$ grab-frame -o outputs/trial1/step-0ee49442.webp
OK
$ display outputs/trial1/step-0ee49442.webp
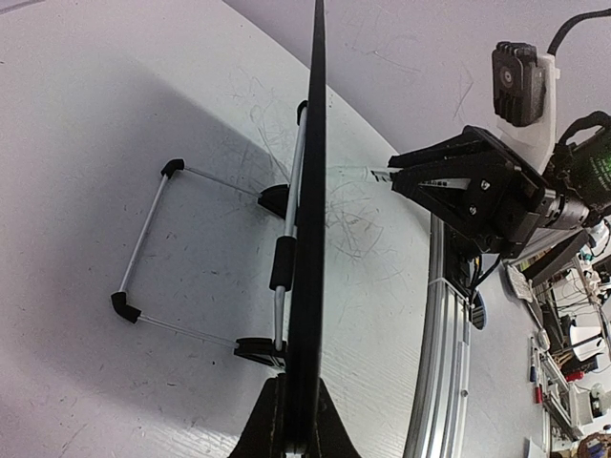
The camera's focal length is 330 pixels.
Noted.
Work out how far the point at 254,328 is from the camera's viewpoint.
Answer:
Approx. 10.5 inches
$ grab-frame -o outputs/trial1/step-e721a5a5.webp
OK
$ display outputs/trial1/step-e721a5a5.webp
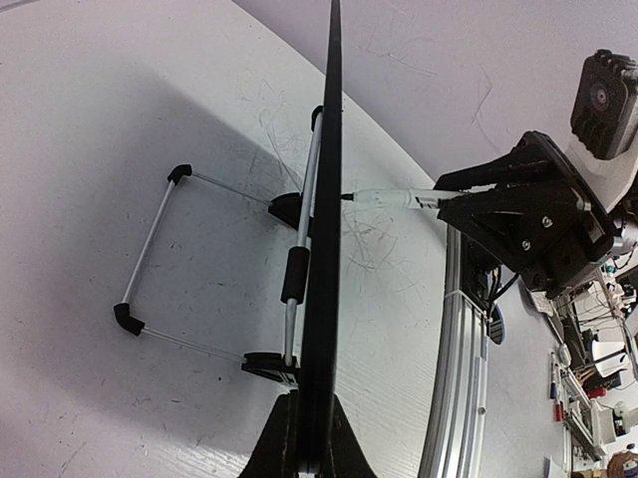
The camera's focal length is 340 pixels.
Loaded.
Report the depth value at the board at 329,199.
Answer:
Approx. 3.0 inches
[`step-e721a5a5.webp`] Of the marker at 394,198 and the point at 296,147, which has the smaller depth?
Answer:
The marker at 394,198
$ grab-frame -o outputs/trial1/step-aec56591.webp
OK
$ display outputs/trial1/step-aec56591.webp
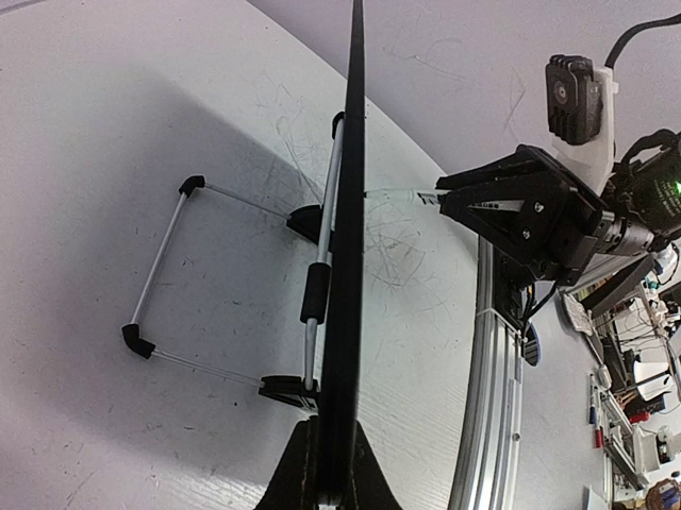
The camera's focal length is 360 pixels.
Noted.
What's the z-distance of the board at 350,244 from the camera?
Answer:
Approx. 2.9 inches
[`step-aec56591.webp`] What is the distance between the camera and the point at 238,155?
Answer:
Approx. 13.7 inches
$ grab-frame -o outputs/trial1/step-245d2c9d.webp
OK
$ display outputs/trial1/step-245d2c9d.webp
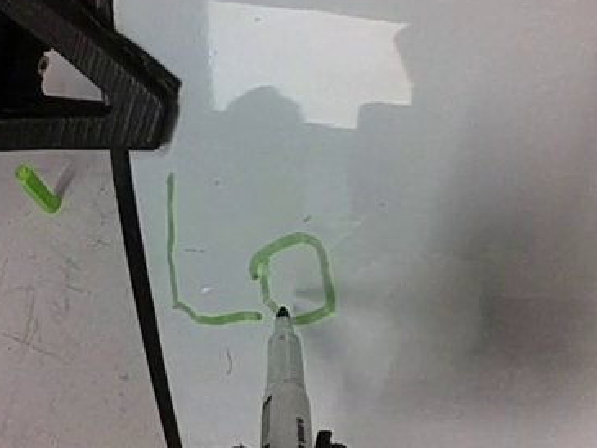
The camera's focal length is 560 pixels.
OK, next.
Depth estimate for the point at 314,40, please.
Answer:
Approx. 4.9 inches
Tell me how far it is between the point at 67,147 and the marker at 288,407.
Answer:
Approx. 3.5 inches
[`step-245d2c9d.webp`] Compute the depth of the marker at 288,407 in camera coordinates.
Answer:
Approx. 4.1 inches
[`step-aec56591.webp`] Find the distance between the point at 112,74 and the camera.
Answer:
Approx. 11.6 inches
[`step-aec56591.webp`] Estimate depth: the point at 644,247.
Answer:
Approx. 8.9 inches
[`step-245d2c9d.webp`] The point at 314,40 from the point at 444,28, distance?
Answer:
Approx. 1.2 inches
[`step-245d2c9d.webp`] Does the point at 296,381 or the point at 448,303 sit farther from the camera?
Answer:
The point at 448,303
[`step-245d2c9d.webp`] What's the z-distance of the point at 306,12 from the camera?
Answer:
Approx. 4.8 inches
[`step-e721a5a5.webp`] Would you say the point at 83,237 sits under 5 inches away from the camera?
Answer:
No
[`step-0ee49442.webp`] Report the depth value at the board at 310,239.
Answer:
Approx. 2.8 inches
